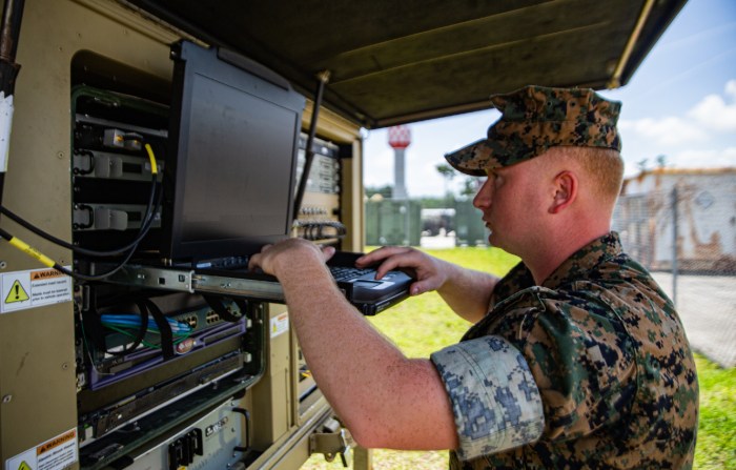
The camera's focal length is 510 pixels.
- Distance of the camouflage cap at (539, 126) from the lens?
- 32.5in, roughly.
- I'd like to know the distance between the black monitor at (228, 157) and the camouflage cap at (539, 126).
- My estimate is 21.7in.
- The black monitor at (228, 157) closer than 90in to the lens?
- Yep.
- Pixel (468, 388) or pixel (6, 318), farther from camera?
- Pixel (6, 318), it's more distant.
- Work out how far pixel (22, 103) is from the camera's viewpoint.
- It's roughly 28.8in from the lens.
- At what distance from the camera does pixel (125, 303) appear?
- Looks like 38.1in.
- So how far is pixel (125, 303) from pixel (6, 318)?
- I'd say 9.8in.
